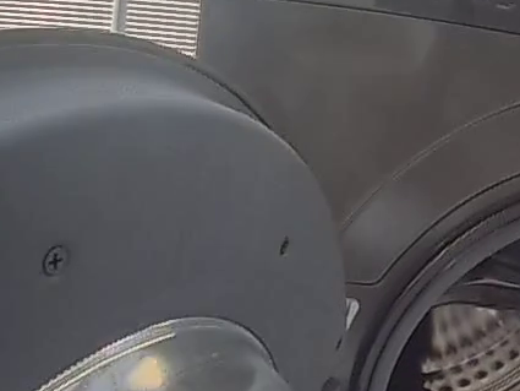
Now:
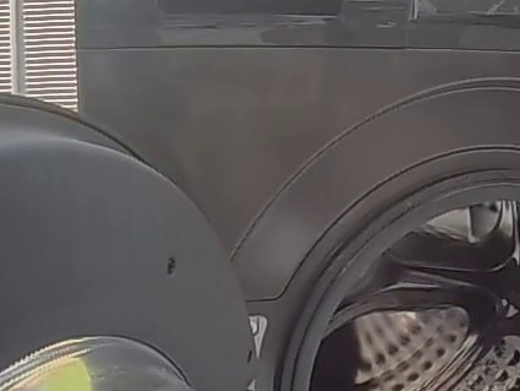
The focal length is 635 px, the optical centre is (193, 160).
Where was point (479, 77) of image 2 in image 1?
out of view
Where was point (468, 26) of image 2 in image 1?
out of view
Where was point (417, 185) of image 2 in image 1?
out of view
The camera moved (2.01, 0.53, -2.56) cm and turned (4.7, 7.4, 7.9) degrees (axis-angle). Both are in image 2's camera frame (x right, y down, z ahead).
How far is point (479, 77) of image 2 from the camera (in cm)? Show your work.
In image 1: out of view, so can't triangulate
Depth by eye ≈ 42.8 cm
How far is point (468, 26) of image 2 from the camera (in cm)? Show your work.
In image 1: out of view, so can't triangulate
Depth by eye ≈ 41.7 cm
